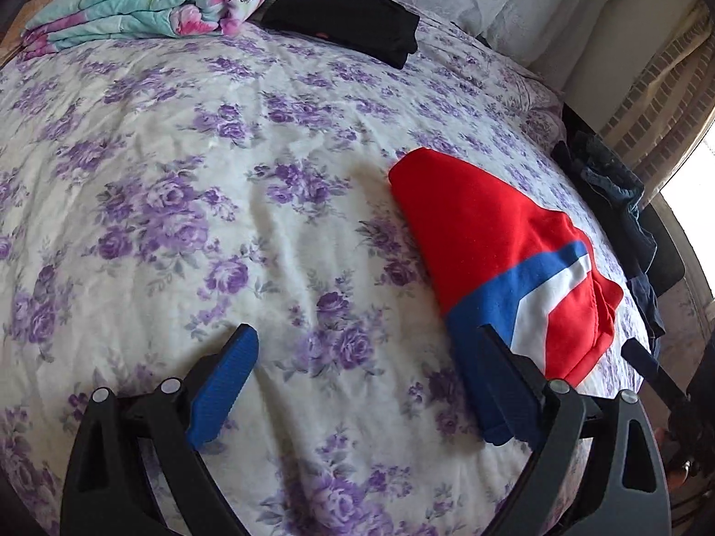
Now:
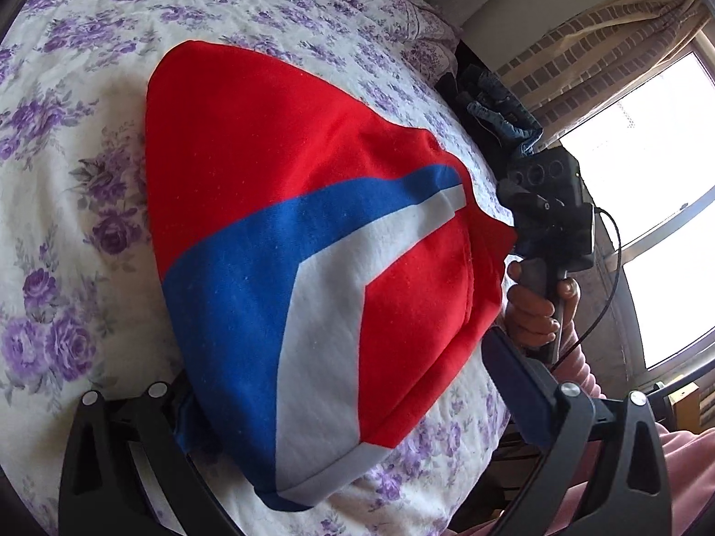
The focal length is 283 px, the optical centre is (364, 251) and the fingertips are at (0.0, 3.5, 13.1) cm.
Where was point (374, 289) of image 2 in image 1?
[551, 316]
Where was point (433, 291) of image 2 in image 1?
[578, 321]
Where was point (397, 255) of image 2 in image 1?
[561, 298]
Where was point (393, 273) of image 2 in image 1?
[559, 309]
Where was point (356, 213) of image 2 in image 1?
[541, 274]
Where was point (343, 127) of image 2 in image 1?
[523, 217]
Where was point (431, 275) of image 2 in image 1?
[577, 312]
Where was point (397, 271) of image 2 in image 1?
[561, 307]
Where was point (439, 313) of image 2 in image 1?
[581, 334]
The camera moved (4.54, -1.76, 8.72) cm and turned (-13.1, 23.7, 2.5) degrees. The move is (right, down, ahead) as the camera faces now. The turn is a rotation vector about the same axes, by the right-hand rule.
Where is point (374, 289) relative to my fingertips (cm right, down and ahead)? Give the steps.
Same point in image 1: (551, 316)
Lens distortion: too large to triangulate
Depth by eye ≈ 10.3 cm
Right of the camera = (x - centre x) × depth / focal length = (374 - 364) × 10.3 / 283 = 0.4 cm
Down from the camera = (y - centre y) × depth / focal length = (289 - 251) × 10.3 / 283 = 1.4 cm
Offset = (right, down, depth) - fingertips = (0.4, 1.4, 10.3) - (0.0, 3.5, 13.1) = (0.4, -2.1, -2.8) cm
Between the fingers? no
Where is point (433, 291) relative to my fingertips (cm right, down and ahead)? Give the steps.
Same point in image 1: (578, 321)
Lens distortion: too large to triangulate
Depth by eye ≈ 12.5 cm
Right of the camera = (x - centre x) × depth / focal length = (433 - 364) × 12.5 / 283 = 3.0 cm
Down from the camera = (y - centre y) × depth / focal length = (291 - 251) × 12.5 / 283 = 1.8 cm
Offset = (right, down, depth) - fingertips = (3.0, 1.8, 12.5) - (0.0, 3.5, 13.1) = (3.0, -1.7, -0.6) cm
Between the fingers? maybe
